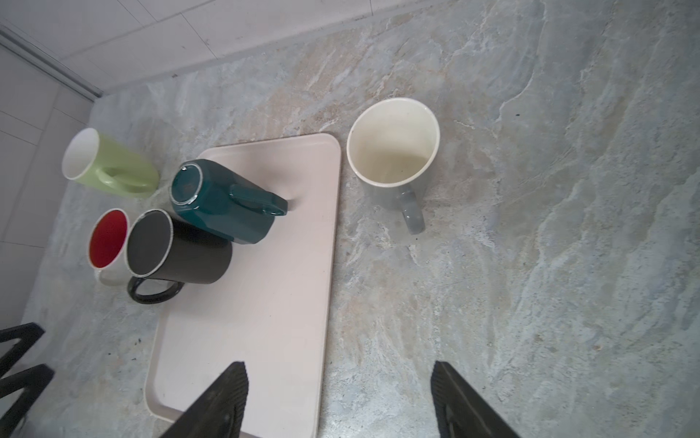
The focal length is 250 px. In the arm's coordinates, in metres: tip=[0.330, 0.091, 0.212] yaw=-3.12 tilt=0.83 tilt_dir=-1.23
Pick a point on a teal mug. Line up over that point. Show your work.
Teal mug: at (220, 204)
Where the gripper would land: (398, 336)
Gap right in the image: about -0.181 m
Gap up in the image: about 0.132 m
Image right, in the arm's axes = (cos(yaw), sin(yaw)) = (cos(-3.12), sin(-3.12)) = (-1.000, -0.022)
Image up, in the arm's axes = (-sin(yaw), cos(yaw)) = (0.022, -1.000)
Move = gap right * image right + gap up * image up = -0.181 * (-1.000, -0.022) + 0.132 * (0.022, -1.000) = (0.184, -0.128) m
Target = tip + move = (0.330, 0.091) + (0.184, -0.128) = (0.514, -0.037) m
Length of the move = sqrt(0.184^2 + (-0.128)^2) = 0.224 m
Lined up before the move (within 0.02 m)? 0.224 >= 0.02, so no
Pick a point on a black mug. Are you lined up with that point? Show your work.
Black mug: at (178, 252)
Where the gripper would land: (398, 336)
Gap right in the image: about -0.244 m
Gap up in the image: about 0.086 m
Image right, in the arm's axes = (cos(yaw), sin(yaw)) = (cos(-3.12), sin(-3.12)) = (-1.000, -0.022)
Image up, in the arm's axes = (-sin(yaw), cos(yaw)) = (0.022, -1.000)
Move = gap right * image right + gap up * image up = -0.244 * (-1.000, -0.022) + 0.086 * (0.022, -1.000) = (0.246, -0.081) m
Target = tip + move = (0.330, 0.091) + (0.246, -0.081) = (0.576, 0.010) m
Length of the move = sqrt(0.246^2 + (-0.081)^2) = 0.259 m
Lined up (within 0.02 m)? 0.259 >= 0.02, so no
